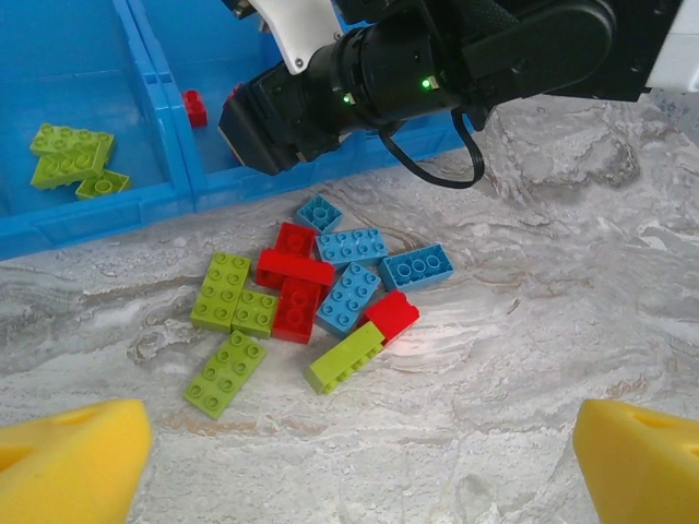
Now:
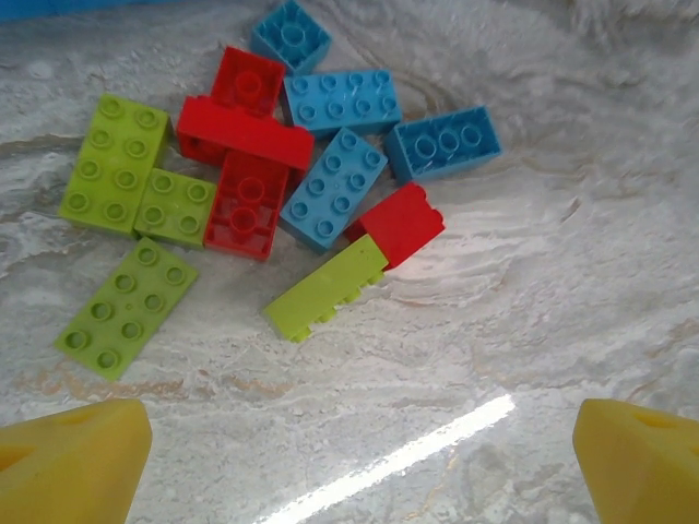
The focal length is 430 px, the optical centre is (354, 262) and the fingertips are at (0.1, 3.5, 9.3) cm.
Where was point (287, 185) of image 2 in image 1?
[320, 295]
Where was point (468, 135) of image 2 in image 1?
[431, 261]
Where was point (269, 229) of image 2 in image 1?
[309, 322]
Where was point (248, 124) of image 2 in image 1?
[296, 262]
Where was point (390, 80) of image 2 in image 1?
[379, 233]
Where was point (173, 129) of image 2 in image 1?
[252, 268]
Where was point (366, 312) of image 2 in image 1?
[374, 377]
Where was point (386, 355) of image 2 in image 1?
[390, 406]
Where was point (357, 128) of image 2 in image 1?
[361, 261]
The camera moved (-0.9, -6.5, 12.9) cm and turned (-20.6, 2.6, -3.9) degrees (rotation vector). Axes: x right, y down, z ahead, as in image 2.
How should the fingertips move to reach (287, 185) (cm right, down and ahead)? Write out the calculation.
In image 1: (320, 295)
Lens distortion: small
With the camera's turn undone = (320, 295) rotated by (20.6, -2.6, 3.9) degrees = (302, 134)
Disparity in y = 134 - 185 = -51 px
Pixels from centre = 134 - 262 = -128 px
Depth = (focal length * move down - pixels from centre * move ahead) / disparity = (430 * (-6.5) - (-128) * 12.9) / (-51) = (-2795 - (-1651.2)) / (-51) = -1143.8 / (-51) = 22.4 cm
Right of the camera = (x - centre x) * depth / focal length = (287 - 354) * 22.4 / 430 = -3.5 cm
Down from the camera = (y - centre y) * depth / focal length = (185 - 262) * 22.4 / 430 = -4.0 cm
Offset = (right, down, depth) - fingertips = (-3.5, -4.0, 22.4) - (0.1, 3.5, 9.3) = (-3.6, -7.5, 13.1) cm
Is that point where the fingertips would close? no
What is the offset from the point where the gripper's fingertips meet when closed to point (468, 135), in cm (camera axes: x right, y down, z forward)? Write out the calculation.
In image 1: (431, 261)
Lens distortion: small
With the camera's turn undone = (431, 261) rotated by (20.6, -2.6, 3.9) degrees = (421, 105)
Disparity in x = 421 - 468 = -47 px
Pixels from centre = 421 - 354 = 67 px
Depth = (focal length * move right - pixels from centre * move ahead) / disparity = (430 * (-0.9) - 67 * 12.9) / (-47) = (-387 - 864.3) / (-47) = -1251.3 / (-47) = 26.6 cm
Right of the camera = (x - centre x) * depth / focal length = (468 - 354) * 26.6 / 430 = 7.1 cm
Down from the camera = (y - centre y) * depth / focal length = (135 - 262) * 26.6 / 430 = -7.9 cm
Offset = (right, down, depth) - fingertips = (7.1, -7.9, 26.6) - (0.1, 3.5, 9.3) = (7.0, -11.4, 17.3) cm
Is that point where the fingertips would close? no
